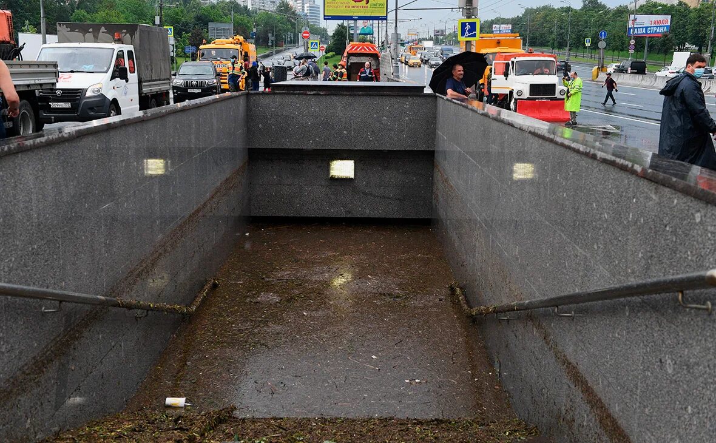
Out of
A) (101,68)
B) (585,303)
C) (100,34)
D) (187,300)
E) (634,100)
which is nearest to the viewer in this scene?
(585,303)

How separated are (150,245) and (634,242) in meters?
4.75

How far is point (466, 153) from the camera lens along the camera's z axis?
9.45 meters

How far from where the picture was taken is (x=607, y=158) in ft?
12.6

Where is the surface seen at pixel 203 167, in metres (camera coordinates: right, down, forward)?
(-1.97, -0.68, 9.58)

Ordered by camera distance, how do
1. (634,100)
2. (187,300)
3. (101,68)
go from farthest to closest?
1. (634,100)
2. (101,68)
3. (187,300)

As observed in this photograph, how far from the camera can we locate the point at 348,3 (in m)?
60.1

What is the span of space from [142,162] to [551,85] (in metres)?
22.4

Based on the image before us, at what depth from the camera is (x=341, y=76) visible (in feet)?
123

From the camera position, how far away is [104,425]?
4.89 m

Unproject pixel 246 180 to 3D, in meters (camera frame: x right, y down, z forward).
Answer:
(-2.06, -0.76, 13.89)

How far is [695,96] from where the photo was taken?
7.89 metres

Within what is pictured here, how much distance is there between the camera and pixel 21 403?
12.9 ft

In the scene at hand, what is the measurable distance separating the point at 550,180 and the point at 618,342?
5.99 feet

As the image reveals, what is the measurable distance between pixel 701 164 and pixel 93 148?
6.34 m

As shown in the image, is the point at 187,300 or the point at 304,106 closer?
the point at 187,300

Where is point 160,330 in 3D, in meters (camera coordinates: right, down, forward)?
(-1.96, 1.08, 7.46)

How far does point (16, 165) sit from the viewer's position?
3.97m

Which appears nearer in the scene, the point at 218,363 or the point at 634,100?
the point at 218,363

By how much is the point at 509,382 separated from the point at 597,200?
3.01 metres

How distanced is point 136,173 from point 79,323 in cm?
187

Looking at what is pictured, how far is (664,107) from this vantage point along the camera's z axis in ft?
27.6

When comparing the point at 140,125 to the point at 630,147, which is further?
the point at 140,125
